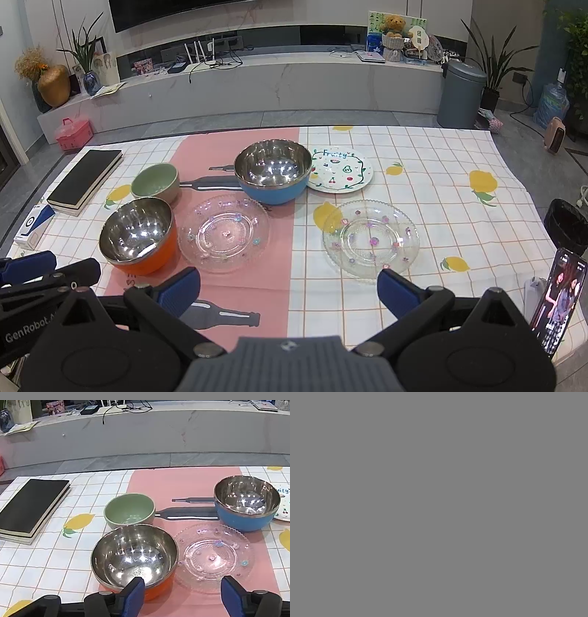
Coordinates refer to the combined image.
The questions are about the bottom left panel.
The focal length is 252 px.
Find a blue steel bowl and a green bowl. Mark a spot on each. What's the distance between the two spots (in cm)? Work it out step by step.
Blue steel bowl: at (246, 503), depth ≈ 48.0 cm
Green bowl: at (129, 511), depth ≈ 49.4 cm
Difference in the image plane ≈ 23.1 cm
Depth difference = 49.4 − 48.0 = 1.4 cm
Distance = √(difference in the image plane² + depth difference²) = √(23.1² + 1.4²) = 23.1 cm
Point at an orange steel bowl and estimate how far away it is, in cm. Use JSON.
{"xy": [133, 558], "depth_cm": 38.6}
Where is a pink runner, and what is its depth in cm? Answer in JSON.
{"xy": [187, 486], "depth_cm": 60.4}
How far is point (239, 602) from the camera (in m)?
0.105
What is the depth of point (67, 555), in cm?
44.1
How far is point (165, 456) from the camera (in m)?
1.616
